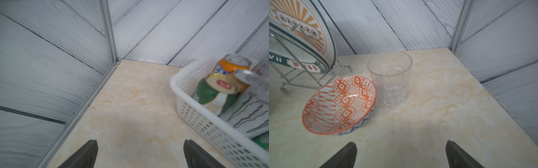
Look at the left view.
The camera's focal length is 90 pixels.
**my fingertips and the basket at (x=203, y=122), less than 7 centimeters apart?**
No

